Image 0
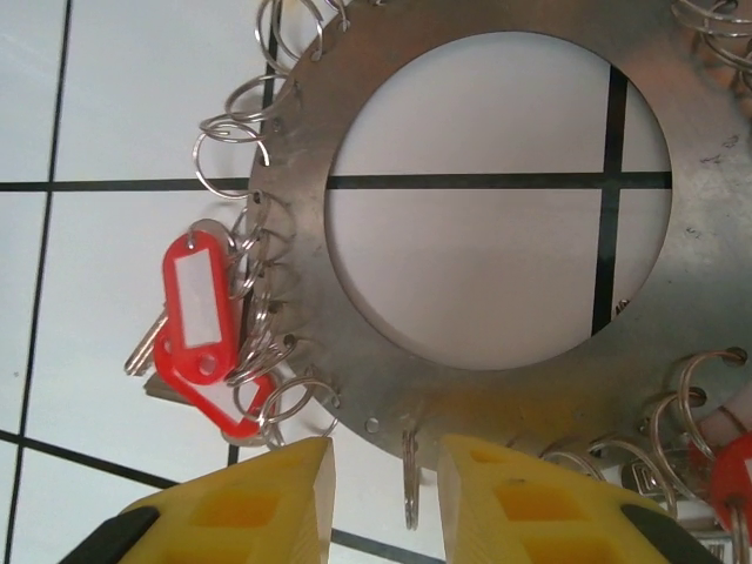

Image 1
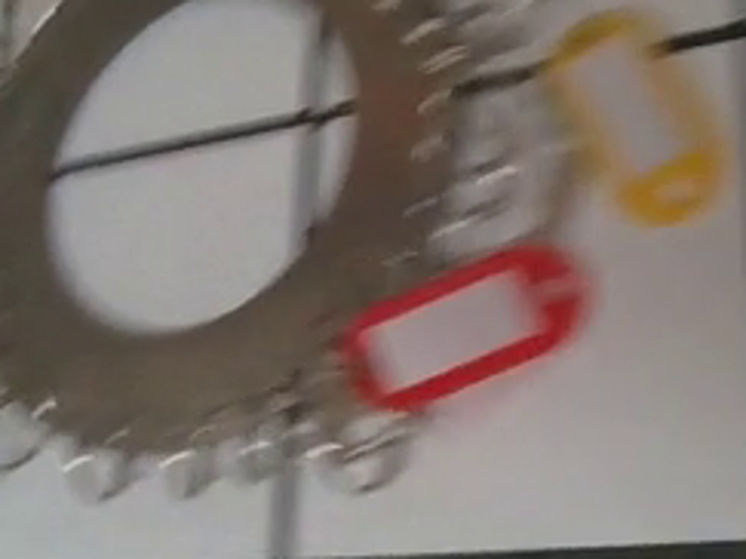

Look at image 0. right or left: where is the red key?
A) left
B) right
A) left

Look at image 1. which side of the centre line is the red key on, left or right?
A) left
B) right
B) right

